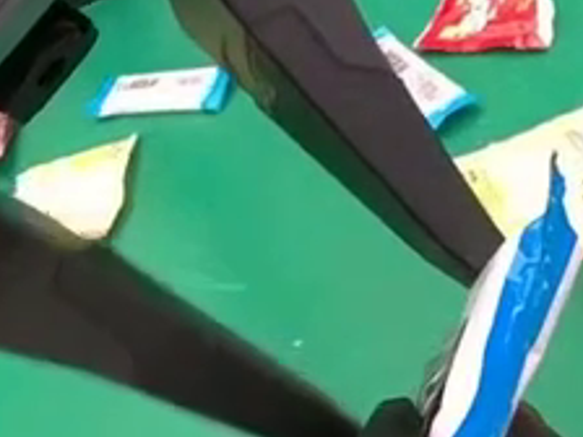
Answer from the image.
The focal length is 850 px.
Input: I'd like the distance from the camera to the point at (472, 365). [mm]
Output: about 88 millimeters
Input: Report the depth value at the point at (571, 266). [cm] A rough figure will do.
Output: about 9 centimeters
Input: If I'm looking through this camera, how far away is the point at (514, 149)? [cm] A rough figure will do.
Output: about 37 centimeters
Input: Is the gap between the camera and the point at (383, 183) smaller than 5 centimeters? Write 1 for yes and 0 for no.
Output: 0
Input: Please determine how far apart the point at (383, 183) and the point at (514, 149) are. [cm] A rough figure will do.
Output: about 27 centimeters
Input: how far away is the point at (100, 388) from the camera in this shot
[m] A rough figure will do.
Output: about 0.38 meters
